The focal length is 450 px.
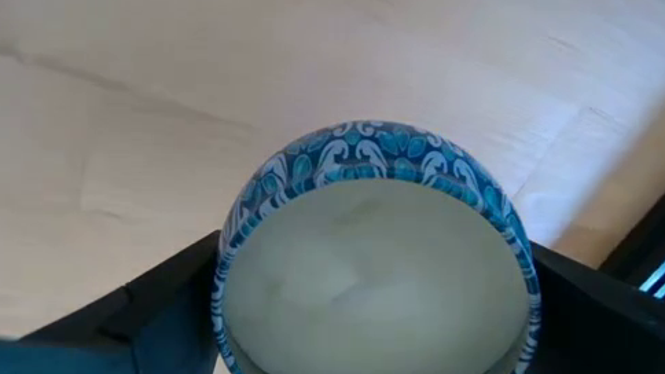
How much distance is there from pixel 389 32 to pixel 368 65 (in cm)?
1.2

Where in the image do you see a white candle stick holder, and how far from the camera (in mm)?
(378, 301), 84 mm

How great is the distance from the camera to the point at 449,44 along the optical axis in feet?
0.477

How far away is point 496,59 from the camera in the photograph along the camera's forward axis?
0.497 feet

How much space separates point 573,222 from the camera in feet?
0.669

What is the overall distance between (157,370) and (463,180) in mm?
56

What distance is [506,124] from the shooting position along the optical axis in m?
0.167

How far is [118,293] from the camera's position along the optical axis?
0.236ft

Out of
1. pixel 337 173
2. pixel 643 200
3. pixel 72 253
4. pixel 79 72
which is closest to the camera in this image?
pixel 337 173

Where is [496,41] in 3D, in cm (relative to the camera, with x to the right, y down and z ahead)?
(5.5, -4.8, 14.8)

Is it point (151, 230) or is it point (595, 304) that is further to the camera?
point (151, 230)

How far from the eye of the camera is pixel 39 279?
164 millimetres

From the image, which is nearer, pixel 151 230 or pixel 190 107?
pixel 190 107

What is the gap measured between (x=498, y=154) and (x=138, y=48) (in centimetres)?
13.3

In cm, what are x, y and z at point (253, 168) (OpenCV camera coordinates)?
(-2.8, -0.7, 15.7)

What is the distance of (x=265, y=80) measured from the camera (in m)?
0.140

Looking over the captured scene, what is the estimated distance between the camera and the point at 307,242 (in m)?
0.079
